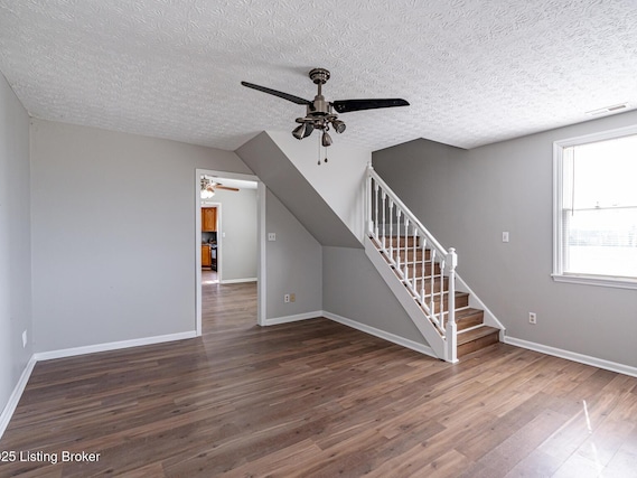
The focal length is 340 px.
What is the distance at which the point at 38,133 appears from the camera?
3.43 metres

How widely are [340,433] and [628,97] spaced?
3.33 metres

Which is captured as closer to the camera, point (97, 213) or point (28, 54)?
point (28, 54)

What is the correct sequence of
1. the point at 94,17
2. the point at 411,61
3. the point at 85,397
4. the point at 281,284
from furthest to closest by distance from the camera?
the point at 281,284 → the point at 85,397 → the point at 411,61 → the point at 94,17

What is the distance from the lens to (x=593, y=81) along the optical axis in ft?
7.65

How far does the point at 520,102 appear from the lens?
9.00 ft

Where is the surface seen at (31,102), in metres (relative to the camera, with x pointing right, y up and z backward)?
(-2.42, 1.16, -2.99)

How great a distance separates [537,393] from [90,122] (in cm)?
475

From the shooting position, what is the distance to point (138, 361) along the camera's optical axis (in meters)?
3.46

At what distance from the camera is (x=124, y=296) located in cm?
385

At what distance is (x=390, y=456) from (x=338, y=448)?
30 cm

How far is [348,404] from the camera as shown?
99.2 inches

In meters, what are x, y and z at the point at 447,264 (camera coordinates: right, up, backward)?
(1.33, -0.26, -3.45)

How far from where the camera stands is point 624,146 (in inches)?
118

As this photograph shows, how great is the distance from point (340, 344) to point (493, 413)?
72.2 inches

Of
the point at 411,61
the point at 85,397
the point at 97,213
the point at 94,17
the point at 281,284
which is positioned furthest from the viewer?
the point at 281,284

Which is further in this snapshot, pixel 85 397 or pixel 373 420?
pixel 85 397

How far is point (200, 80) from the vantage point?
247cm

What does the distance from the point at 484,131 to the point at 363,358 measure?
268cm

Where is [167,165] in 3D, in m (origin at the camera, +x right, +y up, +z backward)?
(-1.76, 0.86, -4.06)

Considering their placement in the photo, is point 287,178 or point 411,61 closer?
point 411,61

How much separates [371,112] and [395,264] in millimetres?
1735

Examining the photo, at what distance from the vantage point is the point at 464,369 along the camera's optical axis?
3.11 metres
